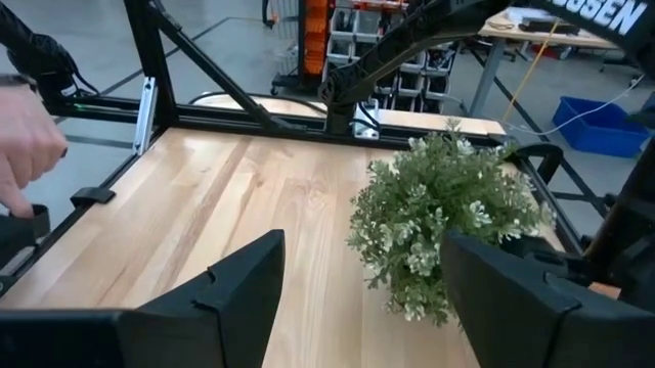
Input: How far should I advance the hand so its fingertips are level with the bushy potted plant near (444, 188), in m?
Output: 0.164 m or so.
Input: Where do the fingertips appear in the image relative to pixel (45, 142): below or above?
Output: In the image, the fingertips are below pixel (45, 142).
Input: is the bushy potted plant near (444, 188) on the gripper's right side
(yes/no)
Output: Yes
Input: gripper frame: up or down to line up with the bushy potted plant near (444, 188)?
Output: Go down.
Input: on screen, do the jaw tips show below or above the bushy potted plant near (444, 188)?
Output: The jaw tips appear below the bushy potted plant near (444, 188) in the photo.
